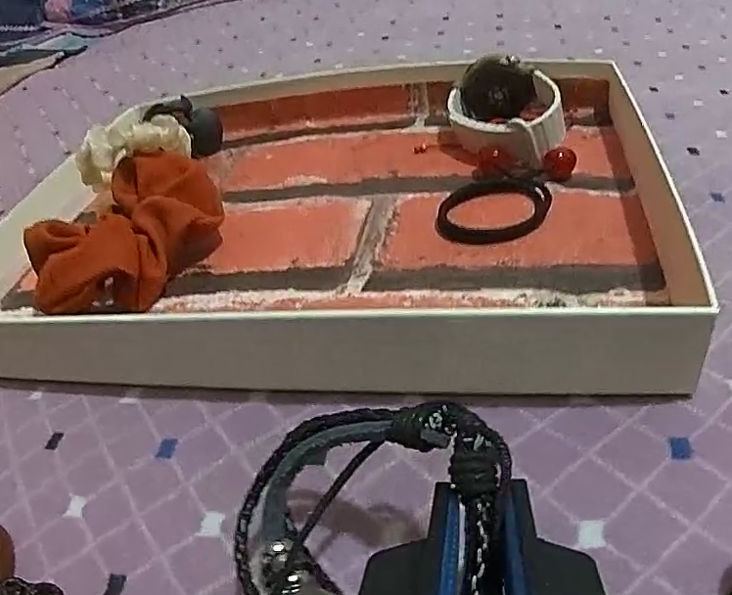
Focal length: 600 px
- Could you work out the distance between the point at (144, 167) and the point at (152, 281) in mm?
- Approximately 59 mm
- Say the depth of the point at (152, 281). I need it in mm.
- Approximately 249 mm
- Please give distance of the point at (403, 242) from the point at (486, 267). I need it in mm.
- Approximately 42 mm
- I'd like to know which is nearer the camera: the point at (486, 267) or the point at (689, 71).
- The point at (486, 267)
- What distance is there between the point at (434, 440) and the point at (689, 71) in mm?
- Approximately 405 mm
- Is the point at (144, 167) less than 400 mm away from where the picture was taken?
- Yes
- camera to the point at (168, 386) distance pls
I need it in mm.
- Approximately 212 mm
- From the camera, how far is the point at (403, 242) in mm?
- Approximately 258 mm
